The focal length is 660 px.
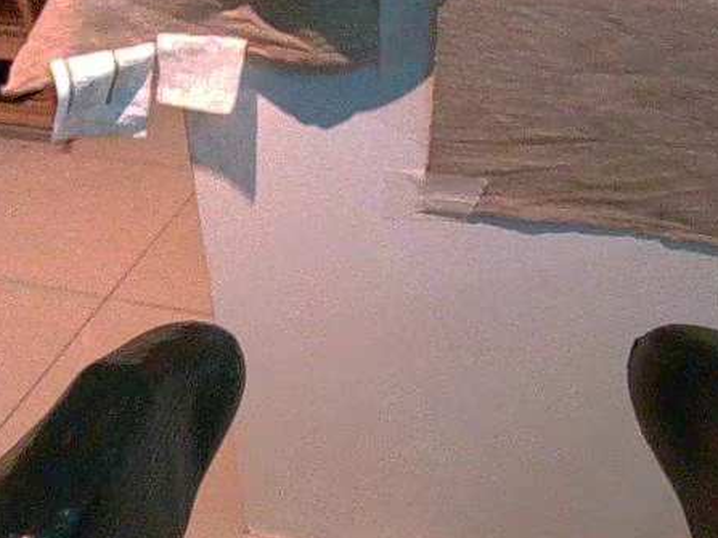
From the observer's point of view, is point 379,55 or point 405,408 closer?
point 379,55

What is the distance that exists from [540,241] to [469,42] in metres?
0.160

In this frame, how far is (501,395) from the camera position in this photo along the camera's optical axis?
594 millimetres

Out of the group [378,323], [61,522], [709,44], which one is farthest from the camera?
[378,323]

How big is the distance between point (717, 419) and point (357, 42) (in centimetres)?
36.1

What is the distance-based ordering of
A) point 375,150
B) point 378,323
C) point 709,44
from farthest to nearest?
point 378,323
point 375,150
point 709,44

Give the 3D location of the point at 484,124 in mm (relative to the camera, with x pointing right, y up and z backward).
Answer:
(81, 93, -423)

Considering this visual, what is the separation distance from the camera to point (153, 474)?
0.071 metres

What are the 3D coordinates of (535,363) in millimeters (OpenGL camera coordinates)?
(154, -83, -561)

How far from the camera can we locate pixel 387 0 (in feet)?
1.251

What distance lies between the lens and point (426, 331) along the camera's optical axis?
558 millimetres

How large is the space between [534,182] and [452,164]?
2.26 inches

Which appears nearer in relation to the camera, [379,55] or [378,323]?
[379,55]

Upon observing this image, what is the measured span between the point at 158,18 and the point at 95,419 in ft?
1.239

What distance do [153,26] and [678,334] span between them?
381 mm

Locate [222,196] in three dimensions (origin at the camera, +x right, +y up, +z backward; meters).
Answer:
(-0.103, 0.054, -0.504)

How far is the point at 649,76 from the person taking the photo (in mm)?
385

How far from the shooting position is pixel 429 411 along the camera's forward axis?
626 millimetres

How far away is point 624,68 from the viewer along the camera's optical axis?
15.12 inches

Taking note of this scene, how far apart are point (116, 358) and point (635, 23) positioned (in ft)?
1.219

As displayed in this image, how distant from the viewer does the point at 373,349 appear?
584 millimetres

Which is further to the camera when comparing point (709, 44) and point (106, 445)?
point (709, 44)

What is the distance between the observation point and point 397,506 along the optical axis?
2.477 feet
